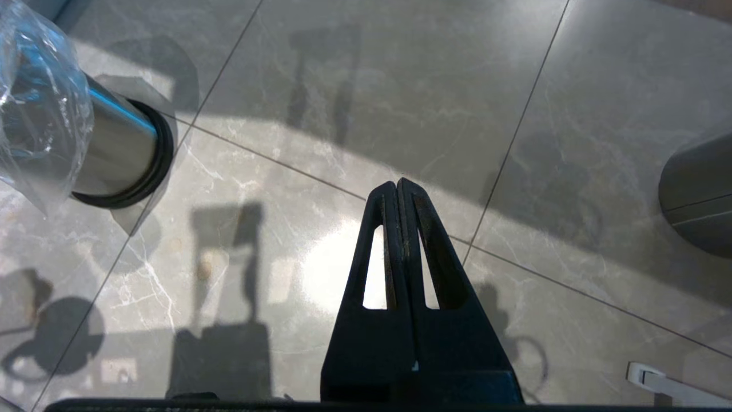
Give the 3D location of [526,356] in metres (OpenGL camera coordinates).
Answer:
(0.263, -0.239, -0.596)

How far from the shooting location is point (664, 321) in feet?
1.96

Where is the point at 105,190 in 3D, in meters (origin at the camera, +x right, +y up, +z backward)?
(-0.476, 0.037, -0.661)

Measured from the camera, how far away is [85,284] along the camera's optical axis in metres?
0.68

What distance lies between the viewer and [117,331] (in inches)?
25.94

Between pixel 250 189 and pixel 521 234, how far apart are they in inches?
19.60

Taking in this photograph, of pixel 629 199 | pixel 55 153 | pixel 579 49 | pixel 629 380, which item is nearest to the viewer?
pixel 55 153

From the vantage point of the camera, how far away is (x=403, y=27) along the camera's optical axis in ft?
2.38

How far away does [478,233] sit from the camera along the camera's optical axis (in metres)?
0.64

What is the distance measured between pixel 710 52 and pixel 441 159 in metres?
0.54

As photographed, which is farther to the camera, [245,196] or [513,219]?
[245,196]

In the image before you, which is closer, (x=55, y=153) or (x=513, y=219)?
(x=55, y=153)

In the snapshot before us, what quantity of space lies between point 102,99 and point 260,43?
31.1cm

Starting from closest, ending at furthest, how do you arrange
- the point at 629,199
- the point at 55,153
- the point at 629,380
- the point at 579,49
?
the point at 55,153 < the point at 629,380 < the point at 629,199 < the point at 579,49

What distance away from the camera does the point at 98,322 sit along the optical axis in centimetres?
66.4

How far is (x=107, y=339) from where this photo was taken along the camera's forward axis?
657mm

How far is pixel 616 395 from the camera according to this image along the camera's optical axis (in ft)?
1.88

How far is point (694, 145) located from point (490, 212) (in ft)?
1.27

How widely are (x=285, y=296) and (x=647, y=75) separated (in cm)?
78.2

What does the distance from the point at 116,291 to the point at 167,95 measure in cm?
39.3

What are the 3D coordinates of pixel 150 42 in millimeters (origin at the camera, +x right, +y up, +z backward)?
(-455, 355, -761)

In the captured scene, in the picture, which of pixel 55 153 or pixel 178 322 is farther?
pixel 178 322

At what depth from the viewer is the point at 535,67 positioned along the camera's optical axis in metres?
0.69
